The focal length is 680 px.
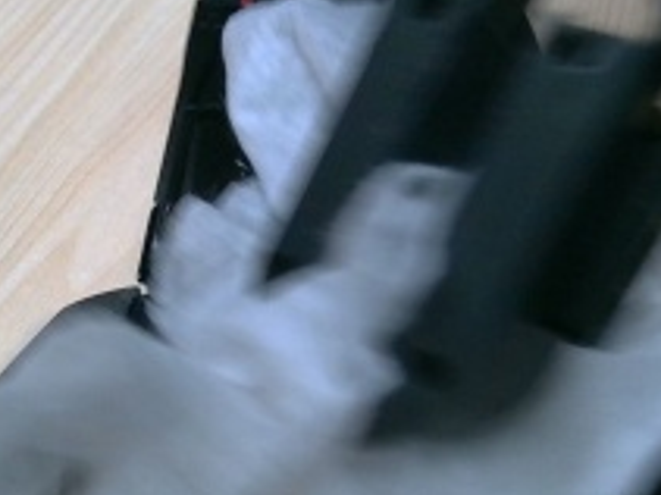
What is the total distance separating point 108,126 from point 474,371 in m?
0.150

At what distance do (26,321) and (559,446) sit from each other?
0.393 feet

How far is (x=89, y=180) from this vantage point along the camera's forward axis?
0.545ft

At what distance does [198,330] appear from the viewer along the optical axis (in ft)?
0.203

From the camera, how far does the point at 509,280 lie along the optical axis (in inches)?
1.89

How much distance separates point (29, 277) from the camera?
15.0cm

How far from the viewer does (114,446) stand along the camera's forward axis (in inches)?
2.25

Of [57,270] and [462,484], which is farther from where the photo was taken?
[57,270]

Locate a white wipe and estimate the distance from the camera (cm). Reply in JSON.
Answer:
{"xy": [158, 443], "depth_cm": 5.6}

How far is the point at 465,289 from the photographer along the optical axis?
49mm

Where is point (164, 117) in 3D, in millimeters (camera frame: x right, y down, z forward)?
(-43, -33, 176)

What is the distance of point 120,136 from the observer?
0.174 meters

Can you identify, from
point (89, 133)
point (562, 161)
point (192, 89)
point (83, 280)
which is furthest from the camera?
point (89, 133)

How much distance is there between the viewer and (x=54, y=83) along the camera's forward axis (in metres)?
0.190

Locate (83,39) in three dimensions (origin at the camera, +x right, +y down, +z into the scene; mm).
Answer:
(-73, -61, 201)

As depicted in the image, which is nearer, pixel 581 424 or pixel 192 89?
pixel 581 424

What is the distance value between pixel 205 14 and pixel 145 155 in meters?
0.065
